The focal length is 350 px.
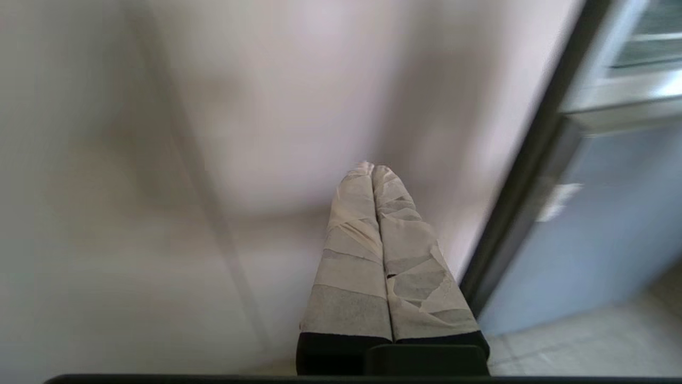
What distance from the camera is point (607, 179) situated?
23.78 inches

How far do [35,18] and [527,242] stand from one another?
790 mm

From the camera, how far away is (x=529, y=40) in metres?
0.472

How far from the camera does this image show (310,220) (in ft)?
2.005

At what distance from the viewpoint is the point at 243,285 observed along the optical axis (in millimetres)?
713

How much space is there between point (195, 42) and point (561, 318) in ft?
4.193

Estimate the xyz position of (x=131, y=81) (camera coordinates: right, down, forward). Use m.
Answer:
(-0.228, -0.119, 0.386)

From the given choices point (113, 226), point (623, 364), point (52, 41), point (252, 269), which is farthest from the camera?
point (623, 364)

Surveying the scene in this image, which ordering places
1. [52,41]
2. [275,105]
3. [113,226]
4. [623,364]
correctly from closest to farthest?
[52,41]
[275,105]
[113,226]
[623,364]

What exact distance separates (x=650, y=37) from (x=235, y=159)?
0.648 m

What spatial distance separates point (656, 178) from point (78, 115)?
91.4cm

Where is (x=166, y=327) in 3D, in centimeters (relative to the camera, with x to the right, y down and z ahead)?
(-37.5, 29.6, 75.9)

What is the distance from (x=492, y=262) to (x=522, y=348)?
1.471 feet

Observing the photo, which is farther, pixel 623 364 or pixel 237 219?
pixel 623 364

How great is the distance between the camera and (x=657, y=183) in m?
0.657

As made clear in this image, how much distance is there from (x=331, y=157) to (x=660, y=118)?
1.704 feet

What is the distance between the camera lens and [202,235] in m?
0.582

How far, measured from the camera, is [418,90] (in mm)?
483

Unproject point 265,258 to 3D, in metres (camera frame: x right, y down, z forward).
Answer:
(-0.139, 0.126, 0.663)

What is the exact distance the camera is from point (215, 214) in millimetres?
554

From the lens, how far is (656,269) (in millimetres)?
1013

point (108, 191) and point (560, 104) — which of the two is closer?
point (108, 191)

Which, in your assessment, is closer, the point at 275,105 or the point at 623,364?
the point at 275,105
